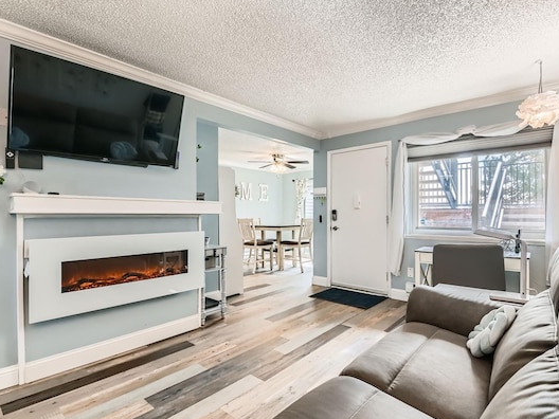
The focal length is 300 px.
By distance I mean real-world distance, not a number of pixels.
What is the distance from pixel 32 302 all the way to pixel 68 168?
953mm

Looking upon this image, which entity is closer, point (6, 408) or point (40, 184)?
point (6, 408)

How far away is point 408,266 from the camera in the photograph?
12.1 ft

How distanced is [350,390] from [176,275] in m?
2.09

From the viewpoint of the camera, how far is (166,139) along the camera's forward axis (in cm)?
272

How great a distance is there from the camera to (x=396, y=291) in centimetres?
377

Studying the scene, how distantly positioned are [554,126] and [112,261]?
13.6 feet

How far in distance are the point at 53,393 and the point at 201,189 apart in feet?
7.50

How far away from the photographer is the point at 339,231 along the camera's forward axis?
4.39 meters

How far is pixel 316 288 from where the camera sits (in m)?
4.41

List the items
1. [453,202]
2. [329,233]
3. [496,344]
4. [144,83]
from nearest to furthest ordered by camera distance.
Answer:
[496,344] < [144,83] < [453,202] < [329,233]

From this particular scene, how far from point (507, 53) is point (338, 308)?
2899 mm

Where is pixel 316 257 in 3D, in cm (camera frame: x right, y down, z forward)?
(60, 77, 469)

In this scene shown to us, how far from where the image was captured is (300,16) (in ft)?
6.17

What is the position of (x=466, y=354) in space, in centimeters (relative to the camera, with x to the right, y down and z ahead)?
(89, 69, 134)

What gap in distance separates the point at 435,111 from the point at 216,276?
333 cm

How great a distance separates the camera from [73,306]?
222 cm

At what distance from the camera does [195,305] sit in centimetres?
301

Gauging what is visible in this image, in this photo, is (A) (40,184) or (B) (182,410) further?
(A) (40,184)

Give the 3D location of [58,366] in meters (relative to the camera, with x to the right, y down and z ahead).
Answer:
(-1.55, 1.12, 2.21)

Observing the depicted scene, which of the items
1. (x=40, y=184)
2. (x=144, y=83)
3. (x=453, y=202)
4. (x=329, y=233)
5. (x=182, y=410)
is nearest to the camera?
(x=182, y=410)

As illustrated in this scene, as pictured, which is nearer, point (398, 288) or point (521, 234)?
point (521, 234)

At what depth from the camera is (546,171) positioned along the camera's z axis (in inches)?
112
